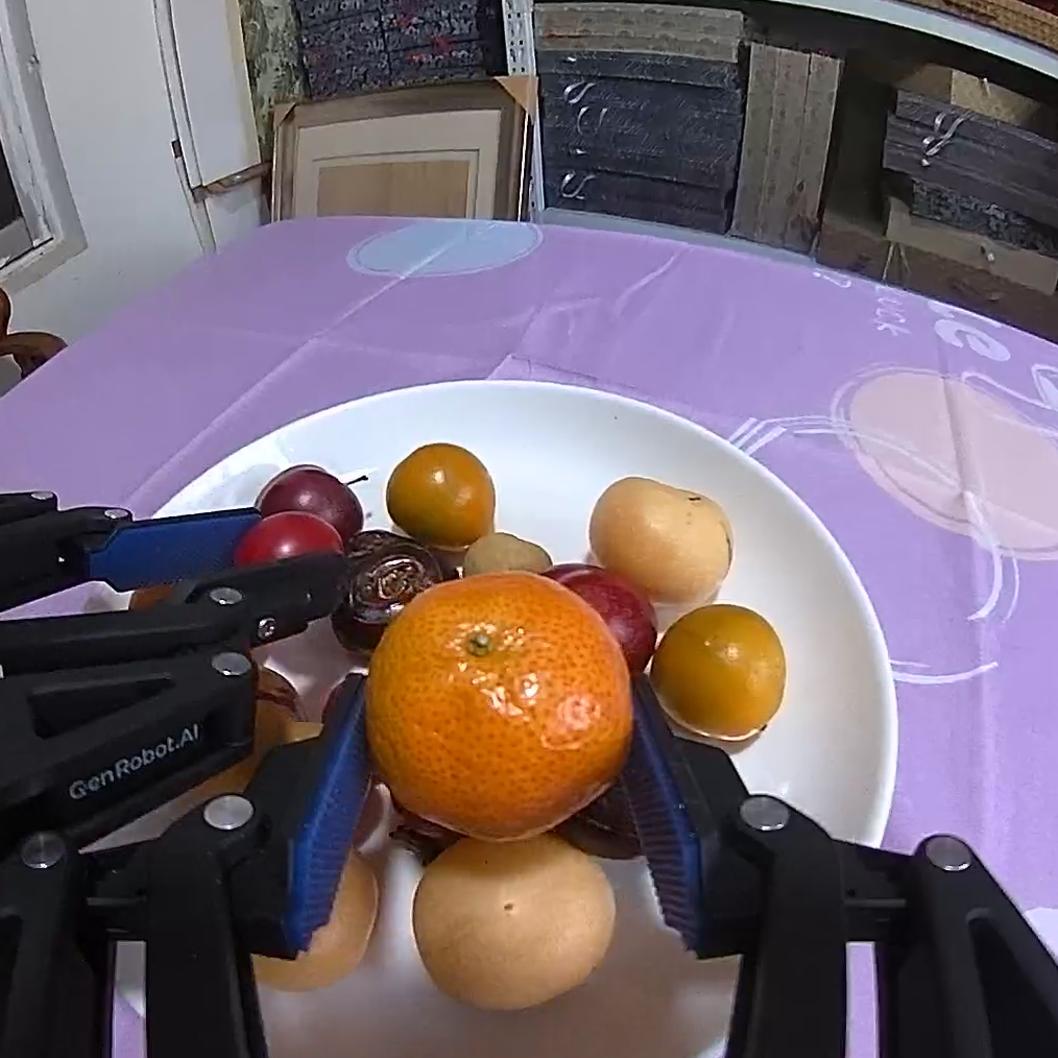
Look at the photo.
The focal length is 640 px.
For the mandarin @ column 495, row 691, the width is 4.3 cm.
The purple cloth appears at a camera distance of 22.5 cm.
